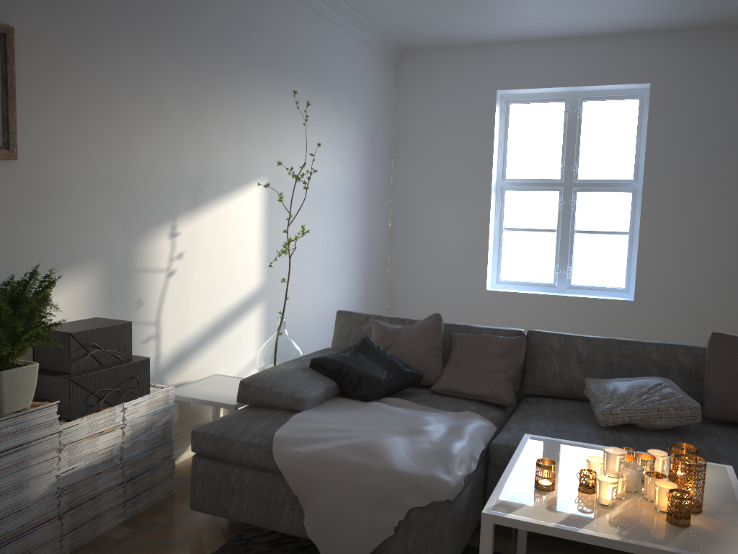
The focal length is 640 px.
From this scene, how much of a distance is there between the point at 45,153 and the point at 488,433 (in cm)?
208

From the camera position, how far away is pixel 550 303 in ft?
17.8

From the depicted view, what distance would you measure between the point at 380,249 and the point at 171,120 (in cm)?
289

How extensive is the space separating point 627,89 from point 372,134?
2.12 meters

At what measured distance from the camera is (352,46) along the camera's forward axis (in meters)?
4.92

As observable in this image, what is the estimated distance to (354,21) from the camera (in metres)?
4.79

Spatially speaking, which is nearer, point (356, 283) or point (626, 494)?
point (626, 494)

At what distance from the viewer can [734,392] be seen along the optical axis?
2727mm

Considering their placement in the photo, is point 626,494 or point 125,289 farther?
point 125,289

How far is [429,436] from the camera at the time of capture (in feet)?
8.13

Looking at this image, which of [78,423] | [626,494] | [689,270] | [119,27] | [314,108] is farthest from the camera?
[689,270]

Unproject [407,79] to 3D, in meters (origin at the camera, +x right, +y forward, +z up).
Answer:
(0.35, 5.74, 1.86)

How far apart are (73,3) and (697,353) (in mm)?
3088

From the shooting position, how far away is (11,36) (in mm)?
2275

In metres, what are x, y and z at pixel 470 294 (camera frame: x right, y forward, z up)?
(0.91, 5.68, -0.07)

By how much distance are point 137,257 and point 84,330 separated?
0.59m

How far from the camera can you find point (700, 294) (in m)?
4.97

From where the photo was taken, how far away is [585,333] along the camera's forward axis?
17.5 feet

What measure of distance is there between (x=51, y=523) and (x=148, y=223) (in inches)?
53.4

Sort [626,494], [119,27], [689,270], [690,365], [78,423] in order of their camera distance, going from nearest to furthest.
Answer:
1. [626,494]
2. [78,423]
3. [119,27]
4. [690,365]
5. [689,270]

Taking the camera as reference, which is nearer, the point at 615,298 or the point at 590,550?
the point at 590,550

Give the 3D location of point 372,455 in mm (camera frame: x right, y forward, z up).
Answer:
(12, 2277, -600)

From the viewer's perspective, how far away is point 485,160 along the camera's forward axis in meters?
5.53
